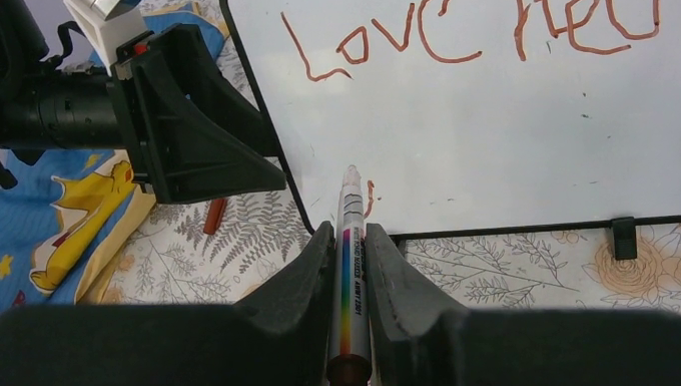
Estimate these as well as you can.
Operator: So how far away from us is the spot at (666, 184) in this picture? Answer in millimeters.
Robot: About 255 millimeters from the camera.
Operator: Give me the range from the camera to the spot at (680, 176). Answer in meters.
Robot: 0.250 meters or so.
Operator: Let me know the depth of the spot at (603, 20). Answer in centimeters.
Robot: About 21.9 centimeters.
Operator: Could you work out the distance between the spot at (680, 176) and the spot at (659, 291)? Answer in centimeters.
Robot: ~7.9 centimeters
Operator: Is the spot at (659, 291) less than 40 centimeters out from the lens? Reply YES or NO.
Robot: YES
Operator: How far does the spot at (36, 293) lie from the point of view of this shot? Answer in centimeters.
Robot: Somewhere near 46.3 centimeters.
